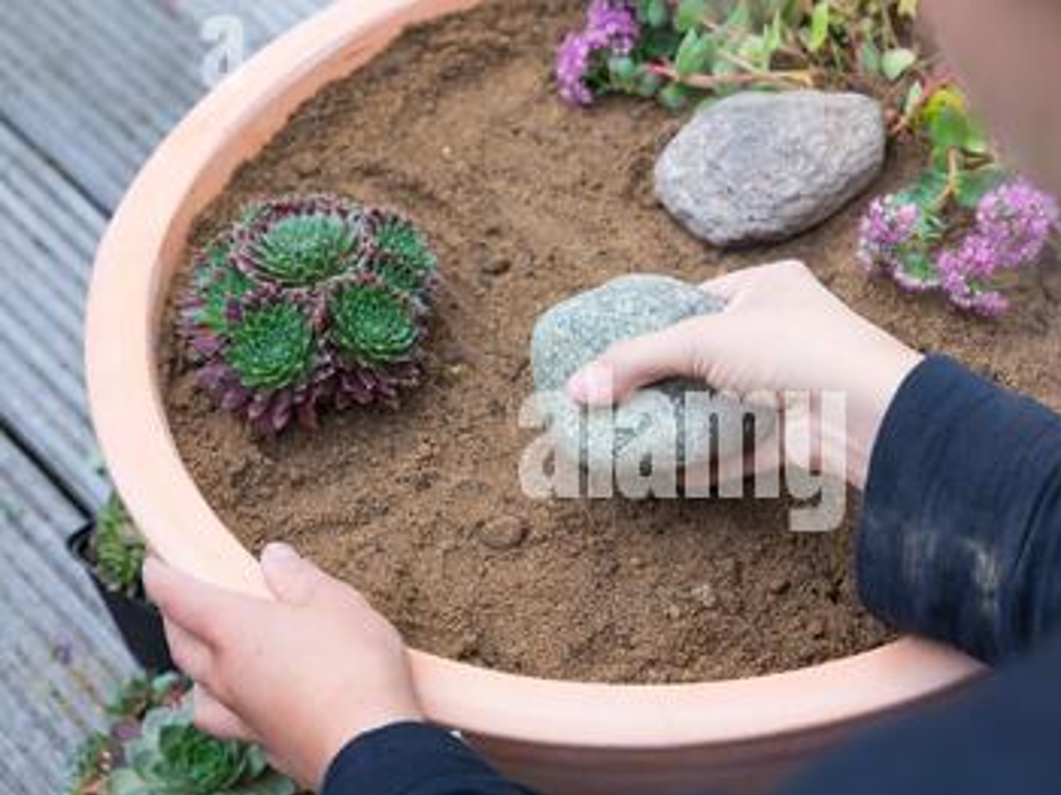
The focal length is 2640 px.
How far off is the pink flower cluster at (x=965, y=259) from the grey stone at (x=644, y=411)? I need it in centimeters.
18.1
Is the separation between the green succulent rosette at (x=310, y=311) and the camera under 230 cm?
yes
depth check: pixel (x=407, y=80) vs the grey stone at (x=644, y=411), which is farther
pixel (x=407, y=80)
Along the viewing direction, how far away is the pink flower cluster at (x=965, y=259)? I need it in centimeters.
120.8
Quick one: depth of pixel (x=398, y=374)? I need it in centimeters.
119.3
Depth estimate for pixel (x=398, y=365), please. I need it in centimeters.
119.6
